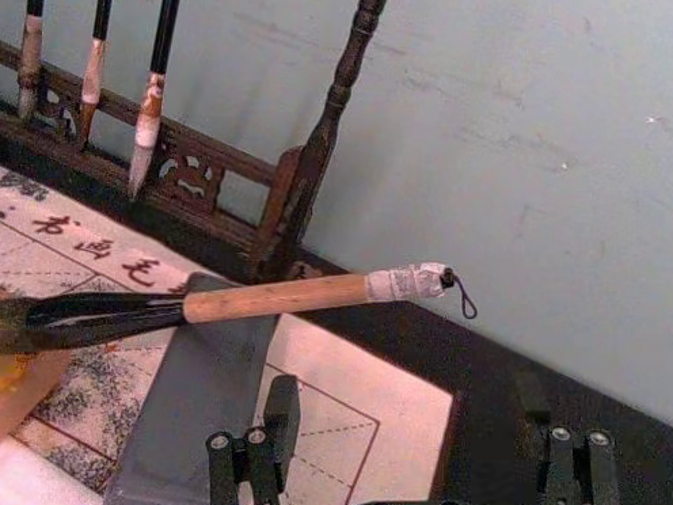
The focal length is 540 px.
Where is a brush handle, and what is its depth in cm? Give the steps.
Position in the image: (415, 281)
Edges: (184, 307), (441, 278)
Apparent size = √((441 - 184)² + (307 - 278)²) = 259 px
True size ≈ 11.2 cm
Depth = focal length · true size / apparent size = 540 · 11.2 / 259 = 23.4 cm
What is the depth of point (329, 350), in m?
0.355
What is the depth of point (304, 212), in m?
0.317
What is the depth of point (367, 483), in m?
0.279
